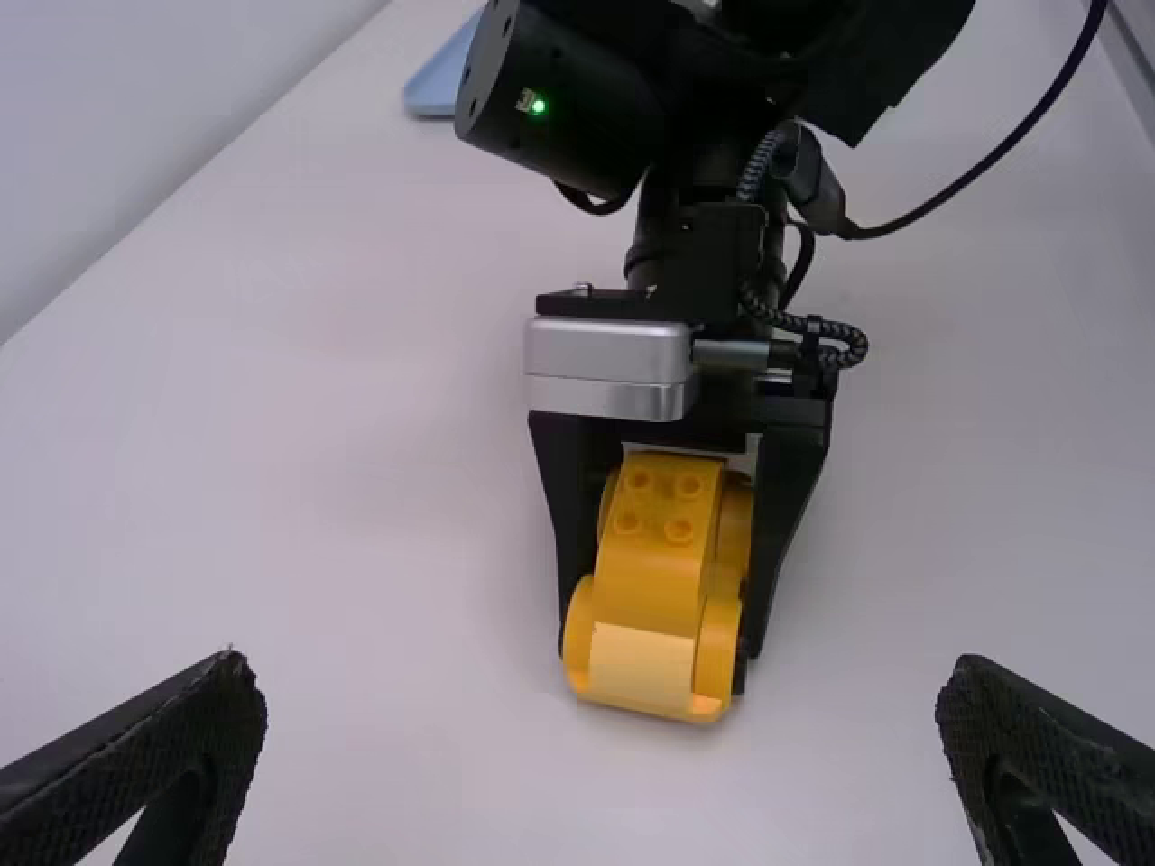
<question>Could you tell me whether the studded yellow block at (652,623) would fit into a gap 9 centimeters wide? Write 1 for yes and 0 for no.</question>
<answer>1</answer>
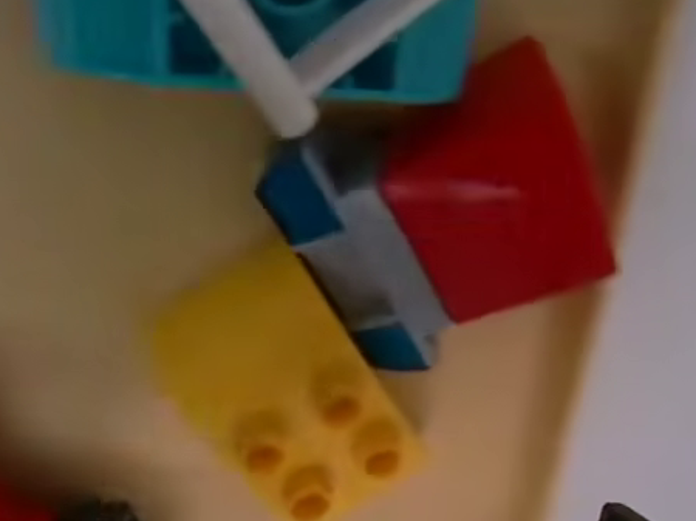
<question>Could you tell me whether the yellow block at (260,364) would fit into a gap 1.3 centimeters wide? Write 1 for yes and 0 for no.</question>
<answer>0</answer>
